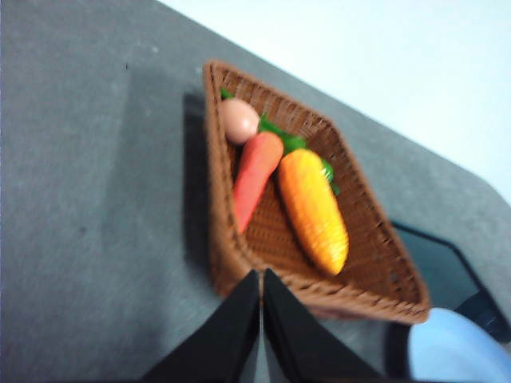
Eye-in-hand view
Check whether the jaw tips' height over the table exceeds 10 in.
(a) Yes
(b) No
b

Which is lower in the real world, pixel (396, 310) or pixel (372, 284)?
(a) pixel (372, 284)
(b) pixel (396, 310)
a

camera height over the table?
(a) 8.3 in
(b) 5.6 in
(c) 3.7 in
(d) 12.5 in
a

